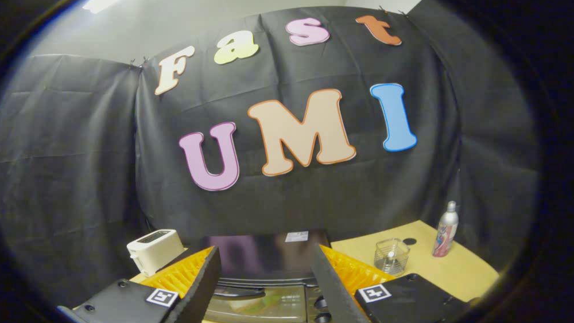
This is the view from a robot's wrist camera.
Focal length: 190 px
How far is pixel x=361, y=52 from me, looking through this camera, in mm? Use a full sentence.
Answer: The distance between the lens and pixel x=361, y=52 is 647 mm.
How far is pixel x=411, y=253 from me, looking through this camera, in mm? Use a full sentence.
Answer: The distance between the lens and pixel x=411, y=253 is 449 mm.
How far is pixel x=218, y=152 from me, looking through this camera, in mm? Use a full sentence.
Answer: The distance between the lens and pixel x=218, y=152 is 751 mm.
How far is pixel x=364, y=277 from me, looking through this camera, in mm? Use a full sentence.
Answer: The distance between the lens and pixel x=364, y=277 is 83 mm.
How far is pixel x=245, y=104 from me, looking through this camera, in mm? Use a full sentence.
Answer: The distance between the lens and pixel x=245, y=104 is 719 mm.
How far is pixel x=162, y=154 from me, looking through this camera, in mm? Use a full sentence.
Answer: The distance between the lens and pixel x=162, y=154 is 802 mm.
